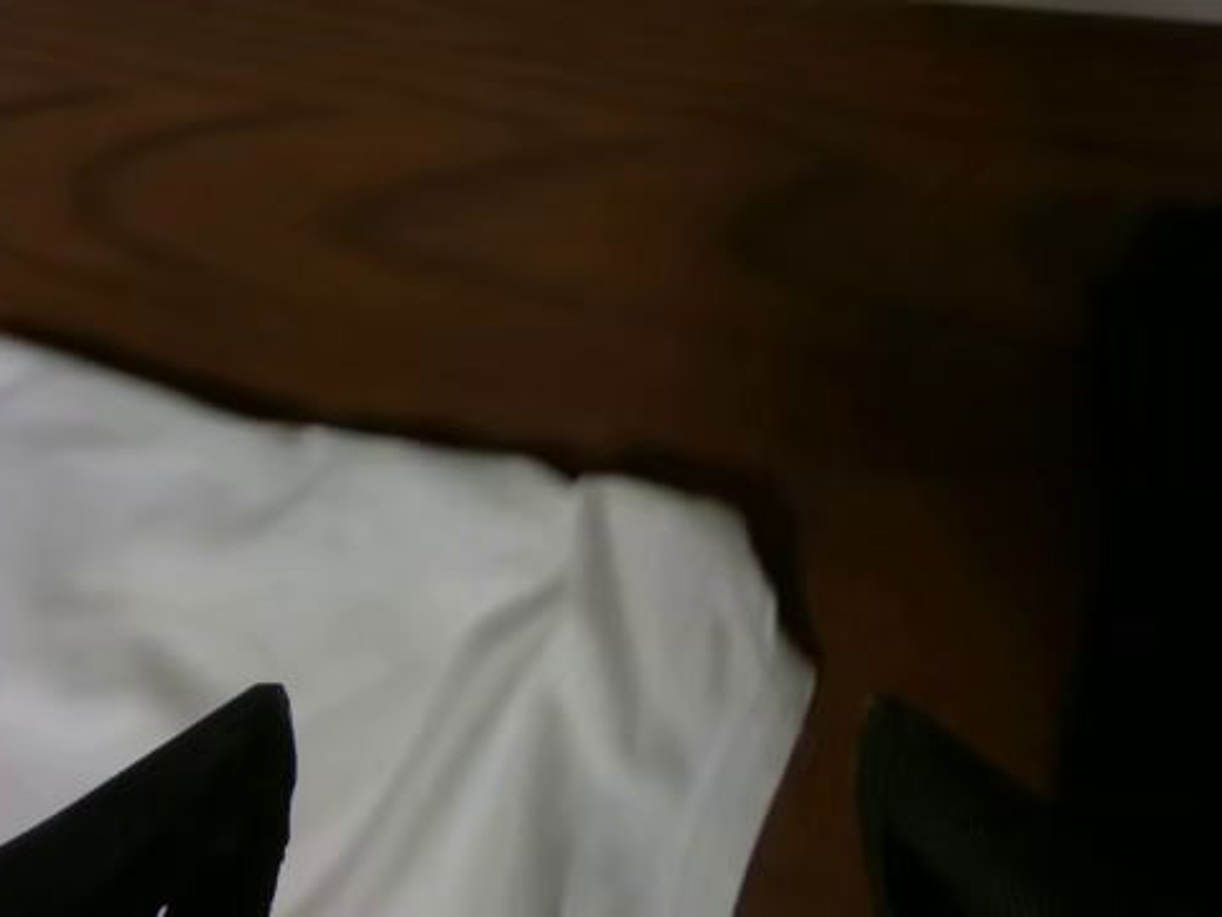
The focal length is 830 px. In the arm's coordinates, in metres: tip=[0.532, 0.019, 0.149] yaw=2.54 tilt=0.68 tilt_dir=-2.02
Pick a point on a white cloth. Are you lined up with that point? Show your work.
White cloth: at (77, 551)
Where the gripper would land if it went straight down: (640, 696)
Error right in the picture ≈ -0.184 m
Error up in the picture ≈ 0.044 m
Picture right, in the arm's axes = (cos(yaw), sin(yaw)) = (cos(2.54), sin(2.54)) = (-0.824, 0.566)
Picture up, in the arm's axes = (-sin(yaw), cos(yaw)) = (-0.566, -0.824)
Move = error right × picture right + error up × picture up = -0.184 × (-0.824, 0.566) + 0.044 × (-0.566, -0.824) = (0.127, -0.140) m
Goal = tip + move = (0.532, 0.019) + (0.127, -0.140) = (0.659, -0.121) m
Distance to move = √(0.127² + (-0.140)²) = 0.189 m
Lined up (within 0.02 m)? 0.189 ≥ 0.02, so no
